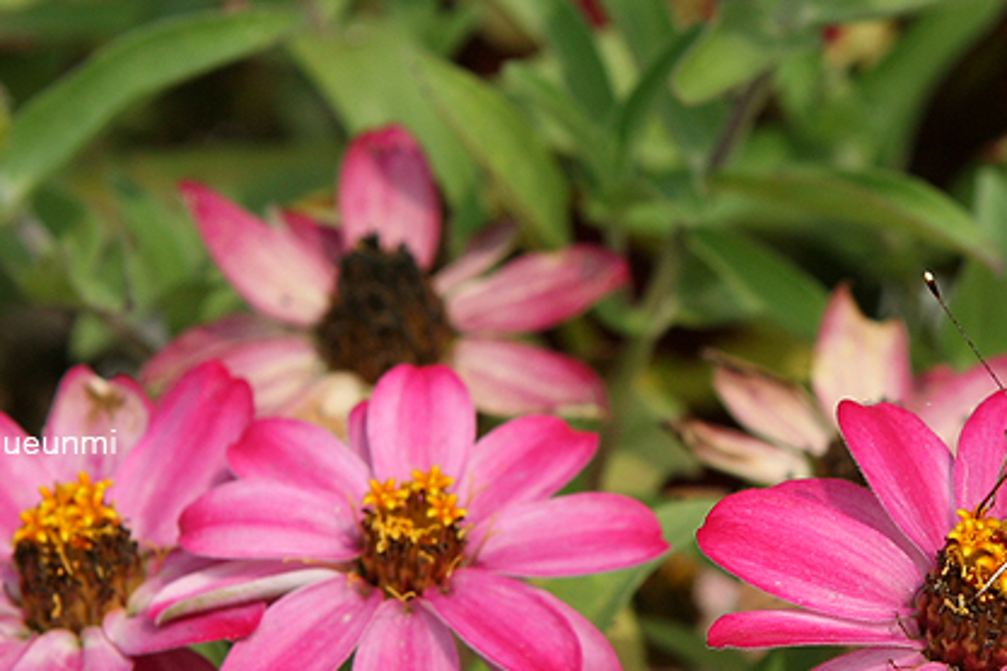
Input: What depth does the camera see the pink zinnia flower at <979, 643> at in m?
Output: About 0.209 meters
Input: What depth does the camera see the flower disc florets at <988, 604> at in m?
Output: About 0.209 meters
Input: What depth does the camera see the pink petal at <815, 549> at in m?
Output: About 0.211 meters
